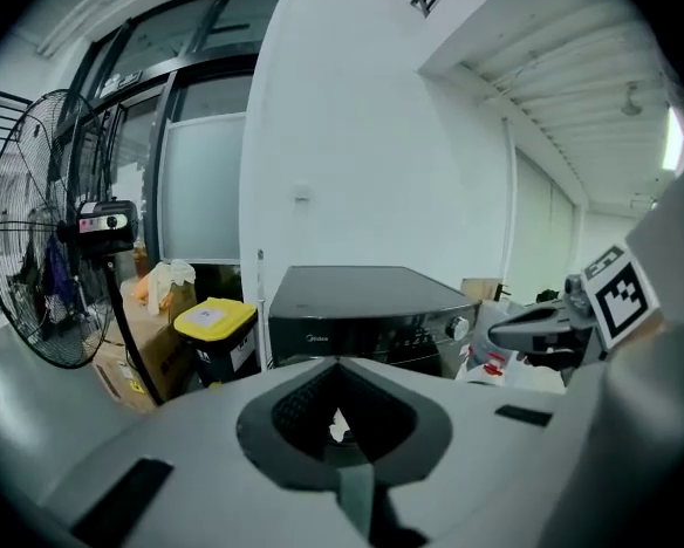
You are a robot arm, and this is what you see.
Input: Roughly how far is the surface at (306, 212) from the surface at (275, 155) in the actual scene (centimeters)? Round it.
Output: 40
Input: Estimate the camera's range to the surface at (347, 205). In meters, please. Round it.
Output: 1.04
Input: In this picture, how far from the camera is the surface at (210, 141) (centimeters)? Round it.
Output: 100
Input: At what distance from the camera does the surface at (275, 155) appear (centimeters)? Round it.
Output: 88
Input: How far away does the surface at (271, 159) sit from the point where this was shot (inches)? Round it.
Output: 35
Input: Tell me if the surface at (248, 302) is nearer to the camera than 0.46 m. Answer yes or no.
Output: No.
